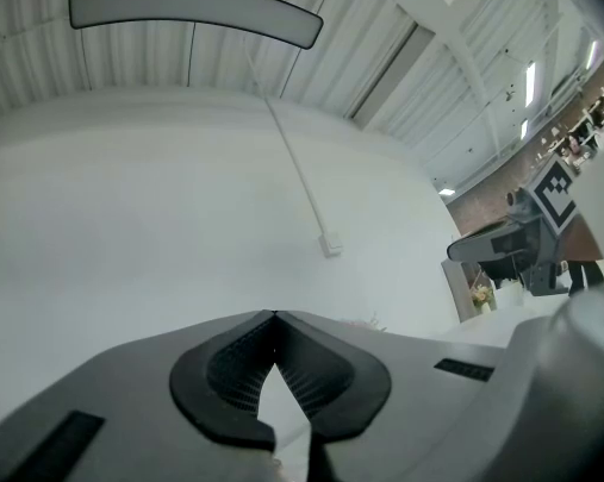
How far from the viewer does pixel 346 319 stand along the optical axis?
687 mm

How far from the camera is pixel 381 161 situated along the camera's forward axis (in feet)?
4.982

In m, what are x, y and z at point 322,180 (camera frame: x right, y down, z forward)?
(0.118, -0.336, 0.967)

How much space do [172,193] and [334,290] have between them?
0.732 metres

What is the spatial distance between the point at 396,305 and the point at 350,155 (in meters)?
1.053

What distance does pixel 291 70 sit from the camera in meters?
1.021

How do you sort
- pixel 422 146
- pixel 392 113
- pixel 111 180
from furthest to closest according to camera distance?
pixel 422 146 > pixel 392 113 > pixel 111 180

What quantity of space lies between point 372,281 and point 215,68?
5.394 feet

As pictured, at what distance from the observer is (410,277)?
38.98 inches

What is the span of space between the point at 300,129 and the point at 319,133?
169mm

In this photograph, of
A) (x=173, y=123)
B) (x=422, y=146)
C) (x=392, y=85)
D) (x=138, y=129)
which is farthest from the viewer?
(x=422, y=146)

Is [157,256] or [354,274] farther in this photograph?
[354,274]

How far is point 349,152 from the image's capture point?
1278mm

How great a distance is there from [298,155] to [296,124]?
1.201 ft

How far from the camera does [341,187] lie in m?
1.020

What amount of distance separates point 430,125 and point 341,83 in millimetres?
1836

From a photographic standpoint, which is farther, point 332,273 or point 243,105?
point 243,105

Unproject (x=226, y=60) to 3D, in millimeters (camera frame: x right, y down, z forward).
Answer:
(-464, -1223, 786)

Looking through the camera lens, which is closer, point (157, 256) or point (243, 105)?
point (157, 256)

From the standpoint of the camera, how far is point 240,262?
0.582m

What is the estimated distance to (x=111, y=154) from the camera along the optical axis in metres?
0.451

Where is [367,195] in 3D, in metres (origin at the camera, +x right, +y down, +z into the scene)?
(0.425, -0.282, 1.116)

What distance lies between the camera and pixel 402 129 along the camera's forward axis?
6.781ft
